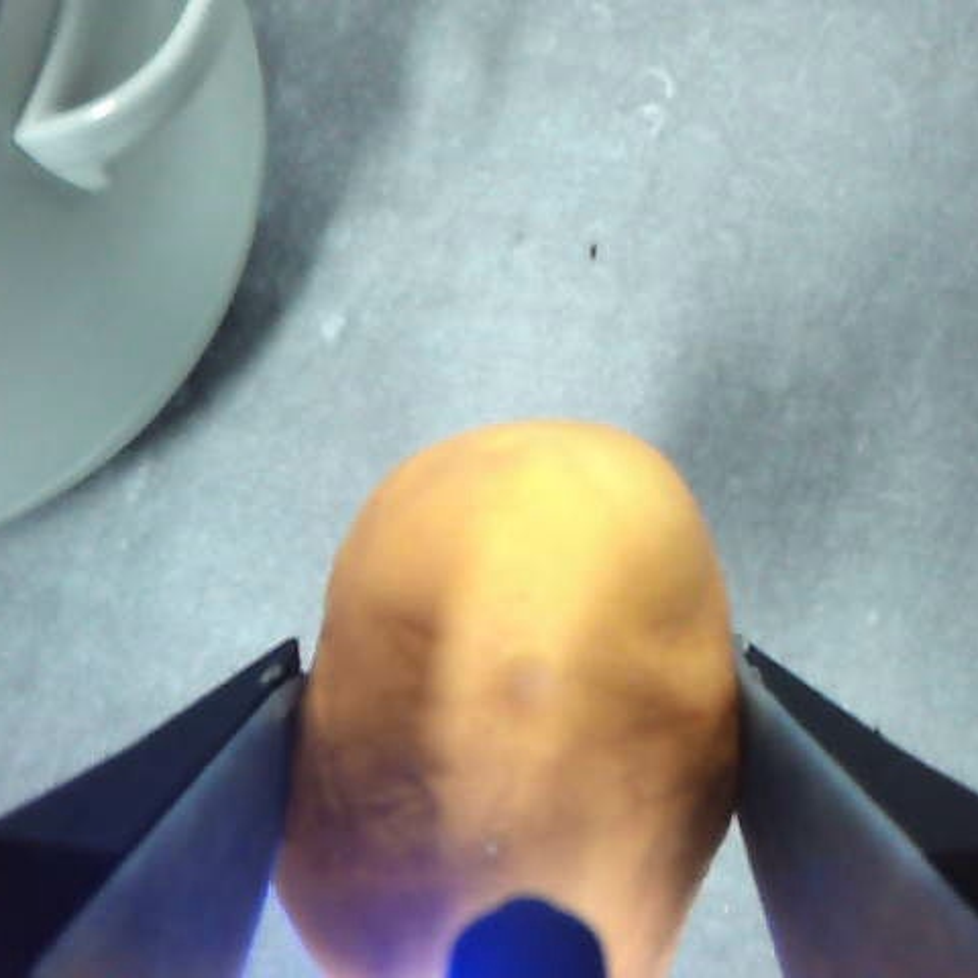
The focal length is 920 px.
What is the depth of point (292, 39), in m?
0.314
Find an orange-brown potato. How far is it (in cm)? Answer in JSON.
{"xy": [518, 718], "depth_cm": 9.3}
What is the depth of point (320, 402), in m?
0.297
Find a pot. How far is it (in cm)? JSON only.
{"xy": [56, 153], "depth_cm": 18.9}
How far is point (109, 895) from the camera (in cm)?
7.3
